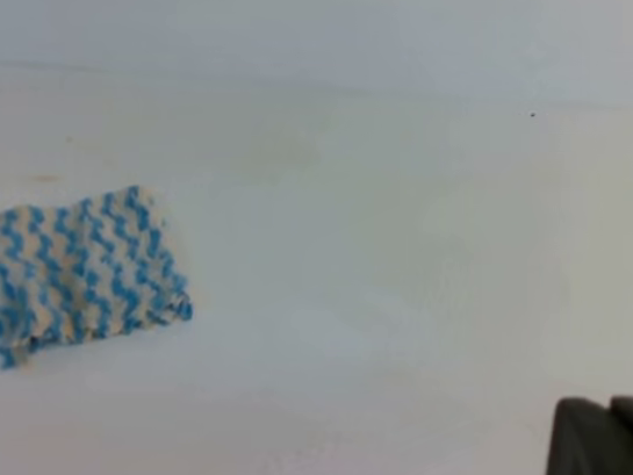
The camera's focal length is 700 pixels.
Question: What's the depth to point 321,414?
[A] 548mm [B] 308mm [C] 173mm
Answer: [B] 308mm

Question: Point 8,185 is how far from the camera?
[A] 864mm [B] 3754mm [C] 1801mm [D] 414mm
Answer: [D] 414mm

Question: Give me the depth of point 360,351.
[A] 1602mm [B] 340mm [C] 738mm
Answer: [B] 340mm

